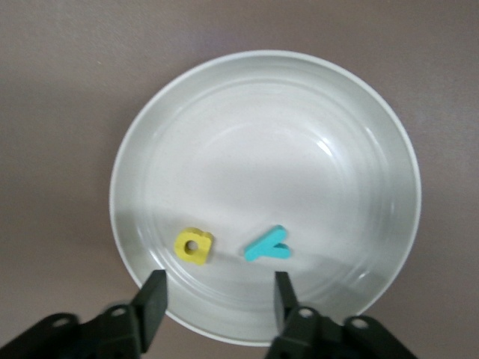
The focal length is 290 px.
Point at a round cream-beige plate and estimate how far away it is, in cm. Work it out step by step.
Position in the image: (266, 83)
Opposite edges: (116, 244), (412, 145)
Span in the image = √((412 − 116)² + (244 − 145)²) = 312 px
Physical span ≈ 19.5 cm
Depth = focal length × physical span / span in the image = 290 × 19.5 / 312 = 18.1 cm
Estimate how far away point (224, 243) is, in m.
0.21
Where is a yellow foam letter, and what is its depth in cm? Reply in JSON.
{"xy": [195, 245], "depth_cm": 21.0}
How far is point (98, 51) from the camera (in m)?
0.19
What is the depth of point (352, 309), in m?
0.20
